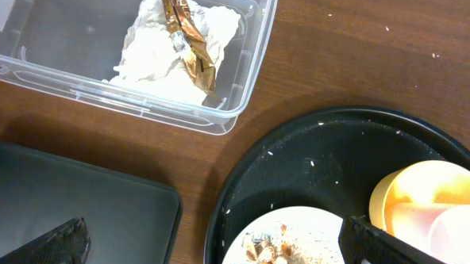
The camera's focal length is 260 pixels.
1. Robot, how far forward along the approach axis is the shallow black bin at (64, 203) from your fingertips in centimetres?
17.1
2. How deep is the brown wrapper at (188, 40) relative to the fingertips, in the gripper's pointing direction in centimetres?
24.7
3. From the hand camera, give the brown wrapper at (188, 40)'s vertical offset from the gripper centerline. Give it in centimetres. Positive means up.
+4.5
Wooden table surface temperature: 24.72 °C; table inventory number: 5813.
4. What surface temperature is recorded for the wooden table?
It is 24.72 °C.
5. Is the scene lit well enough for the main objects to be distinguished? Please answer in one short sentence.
Yes, the lighting is sufficient to distinguish the main objects.
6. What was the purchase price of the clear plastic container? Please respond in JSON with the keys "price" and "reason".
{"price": null, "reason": "The purchase price cannot be determined from the photo."}
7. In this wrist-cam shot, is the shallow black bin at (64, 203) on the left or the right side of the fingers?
left
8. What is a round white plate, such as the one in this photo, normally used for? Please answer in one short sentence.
It is normally used for serving or holding food.
